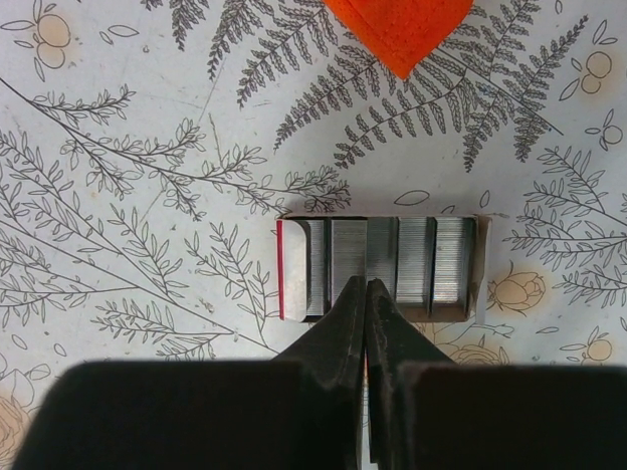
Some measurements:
Operator: Gripper aimed at the staples, within 3.3 cm?
A) Yes
B) No
Robot: A
Operator: The staples — how far ahead of the fingertips along the approach axis?
Robot: 0.8 cm
